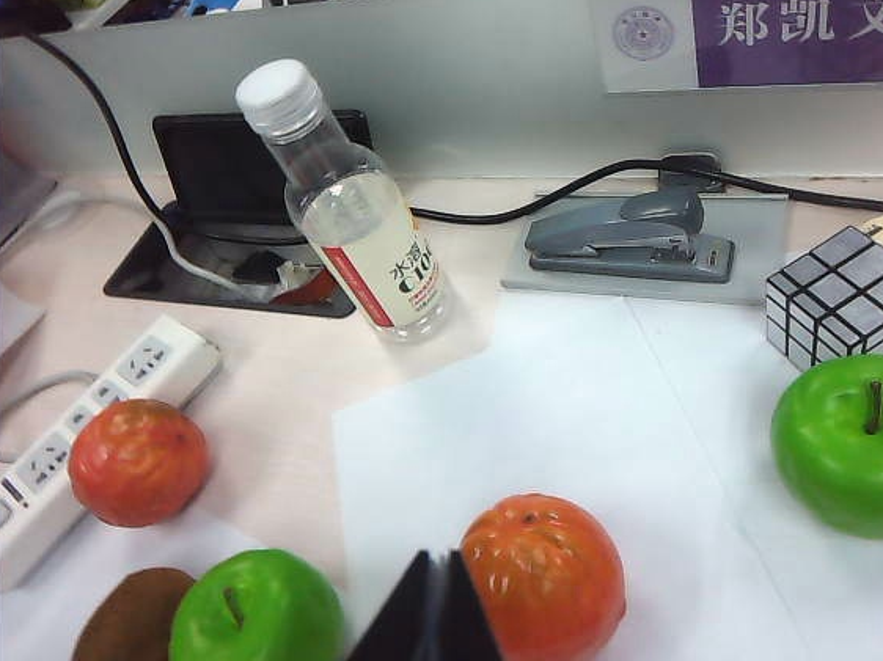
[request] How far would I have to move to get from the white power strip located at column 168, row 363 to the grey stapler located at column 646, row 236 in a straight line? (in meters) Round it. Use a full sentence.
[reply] The distance from the white power strip located at column 168, row 363 to the grey stapler located at column 646, row 236 is 0.34 m.
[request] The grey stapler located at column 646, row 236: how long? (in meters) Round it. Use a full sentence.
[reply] At full length, the grey stapler located at column 646, row 236 measures close to 0.12 m.
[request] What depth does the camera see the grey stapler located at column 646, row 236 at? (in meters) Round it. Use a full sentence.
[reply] Seen from the camera, the grey stapler located at column 646, row 236 lies at a depth of 0.44 m.
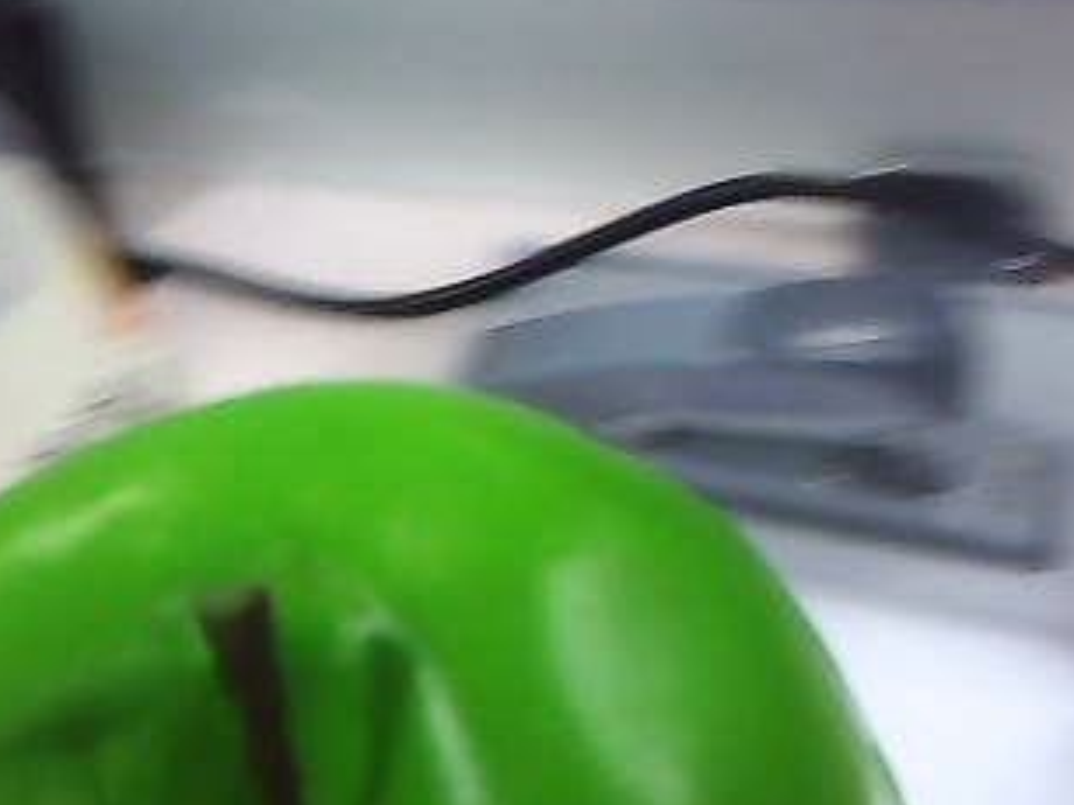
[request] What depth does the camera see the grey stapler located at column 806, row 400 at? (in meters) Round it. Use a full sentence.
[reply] Seen from the camera, the grey stapler located at column 806, row 400 lies at a depth of 0.32 m.
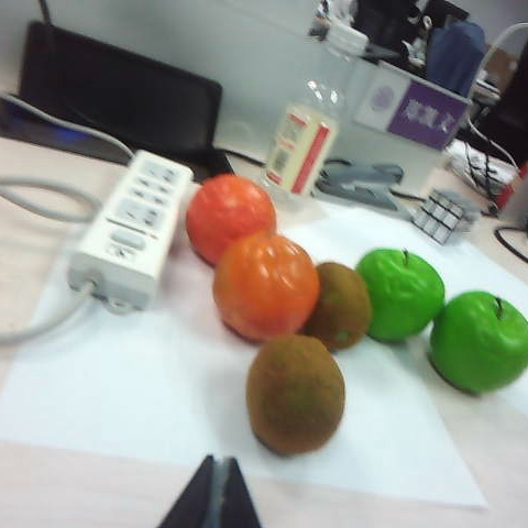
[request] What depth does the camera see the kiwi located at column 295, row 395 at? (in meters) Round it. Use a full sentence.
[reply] Seen from the camera, the kiwi located at column 295, row 395 lies at a depth of 0.27 m.
